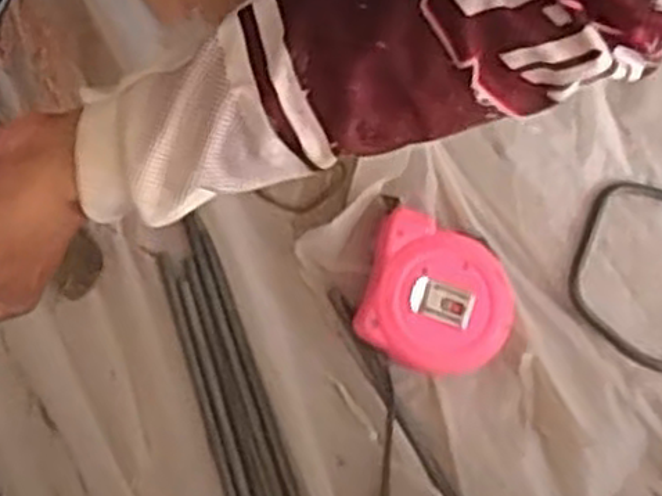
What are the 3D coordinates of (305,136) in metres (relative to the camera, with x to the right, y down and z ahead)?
(-0.011, -0.047, 0.395)

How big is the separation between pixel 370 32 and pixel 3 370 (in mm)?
328

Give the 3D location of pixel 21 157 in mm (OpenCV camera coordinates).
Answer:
(-138, -40, 407)

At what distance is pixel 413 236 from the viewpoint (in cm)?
58.1

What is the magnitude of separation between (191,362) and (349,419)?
10.1 cm

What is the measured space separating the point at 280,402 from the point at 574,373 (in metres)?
0.179

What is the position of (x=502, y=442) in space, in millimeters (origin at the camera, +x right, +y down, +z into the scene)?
(99, 114, 612)

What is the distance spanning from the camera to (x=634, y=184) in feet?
2.127

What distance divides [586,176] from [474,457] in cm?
19.1

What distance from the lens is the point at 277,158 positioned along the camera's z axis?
1.339ft

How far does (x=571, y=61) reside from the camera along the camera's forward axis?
366 millimetres

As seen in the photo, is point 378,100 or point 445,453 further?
point 445,453

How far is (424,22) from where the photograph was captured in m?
0.376

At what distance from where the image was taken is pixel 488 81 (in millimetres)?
374

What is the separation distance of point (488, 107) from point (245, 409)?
11.26 inches

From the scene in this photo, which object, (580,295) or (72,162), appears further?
(580,295)

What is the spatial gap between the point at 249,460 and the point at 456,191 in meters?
0.210

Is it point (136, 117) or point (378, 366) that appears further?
point (378, 366)

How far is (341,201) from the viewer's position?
2.003 feet

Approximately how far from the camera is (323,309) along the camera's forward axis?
606 millimetres

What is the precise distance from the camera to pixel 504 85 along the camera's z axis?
0.375 metres
